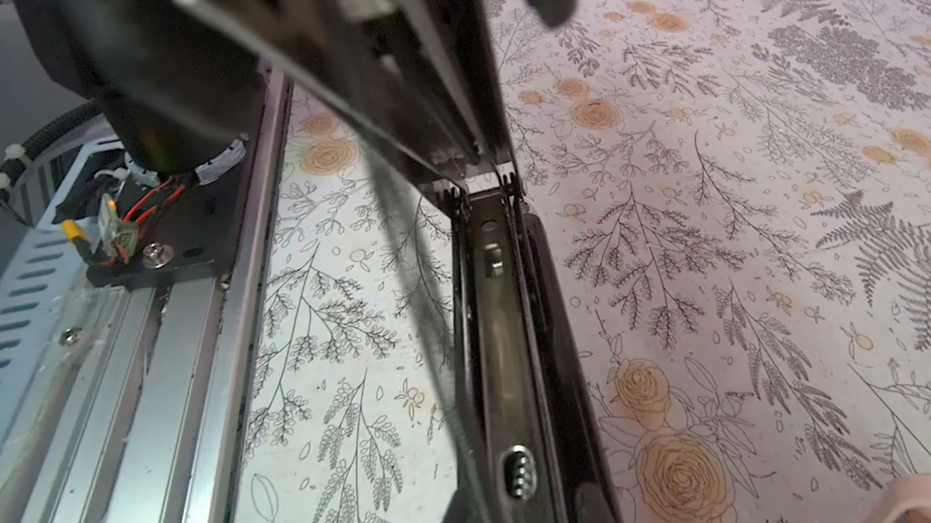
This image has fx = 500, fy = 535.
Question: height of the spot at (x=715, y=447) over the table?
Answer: Its height is 0 mm.

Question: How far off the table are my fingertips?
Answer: I'd estimate 118 mm.

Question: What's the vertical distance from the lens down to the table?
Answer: The camera is at 221 mm.

